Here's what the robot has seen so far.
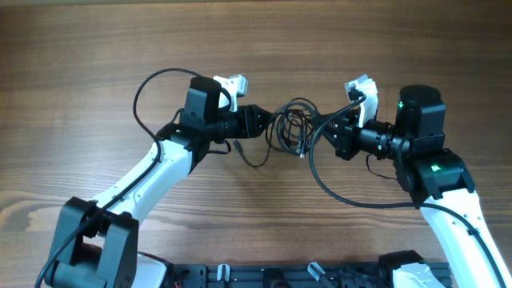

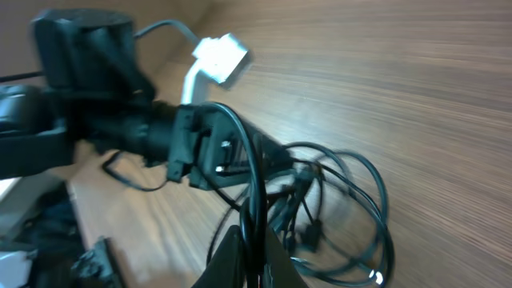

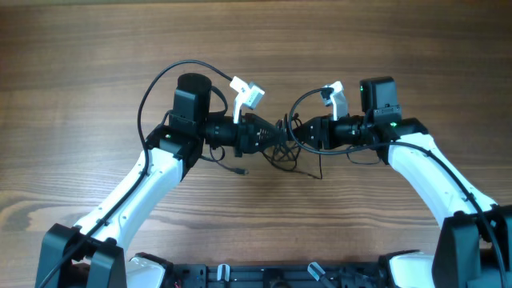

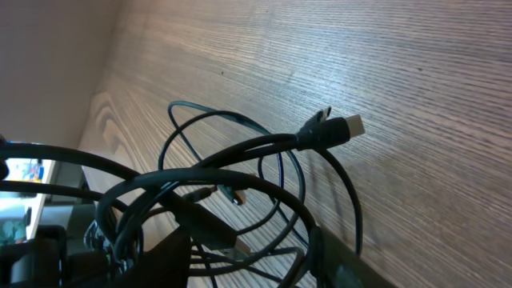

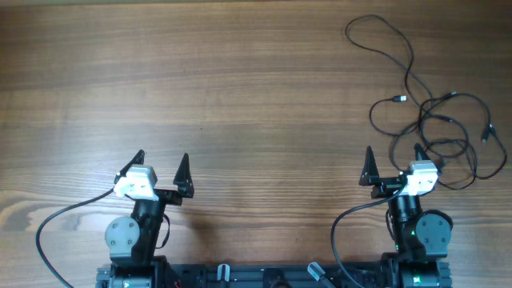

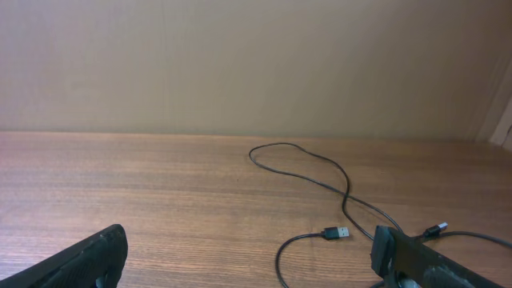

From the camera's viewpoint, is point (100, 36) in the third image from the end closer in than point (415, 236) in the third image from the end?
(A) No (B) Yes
A
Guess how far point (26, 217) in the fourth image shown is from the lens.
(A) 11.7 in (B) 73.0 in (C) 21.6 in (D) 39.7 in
B
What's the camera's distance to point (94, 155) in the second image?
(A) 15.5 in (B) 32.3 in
B
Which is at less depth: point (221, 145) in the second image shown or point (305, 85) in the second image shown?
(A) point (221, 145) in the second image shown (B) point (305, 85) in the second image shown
A
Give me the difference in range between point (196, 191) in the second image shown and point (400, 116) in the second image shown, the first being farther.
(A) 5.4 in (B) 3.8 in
A
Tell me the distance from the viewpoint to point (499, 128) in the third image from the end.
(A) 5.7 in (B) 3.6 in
A
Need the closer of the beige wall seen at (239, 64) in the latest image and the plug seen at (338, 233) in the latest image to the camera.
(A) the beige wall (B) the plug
B
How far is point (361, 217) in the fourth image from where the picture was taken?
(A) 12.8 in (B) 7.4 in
B
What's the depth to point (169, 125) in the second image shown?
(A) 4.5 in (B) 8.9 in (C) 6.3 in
B
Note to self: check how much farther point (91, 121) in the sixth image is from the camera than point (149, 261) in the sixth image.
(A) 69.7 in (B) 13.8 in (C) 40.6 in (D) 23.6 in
B
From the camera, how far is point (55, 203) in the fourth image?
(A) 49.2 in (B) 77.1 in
B
